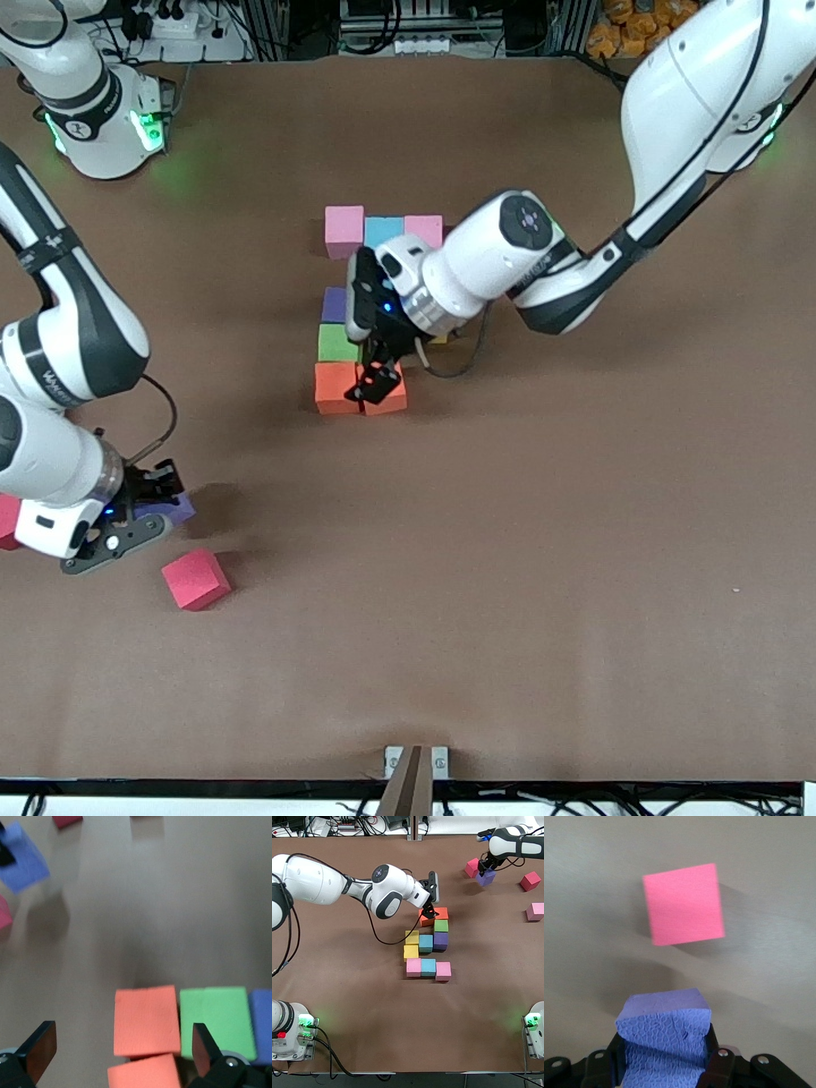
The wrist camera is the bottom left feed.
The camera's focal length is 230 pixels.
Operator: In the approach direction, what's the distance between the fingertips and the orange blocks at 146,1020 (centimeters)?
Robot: 4.9
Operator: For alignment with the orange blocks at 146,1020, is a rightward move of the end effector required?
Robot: Yes.
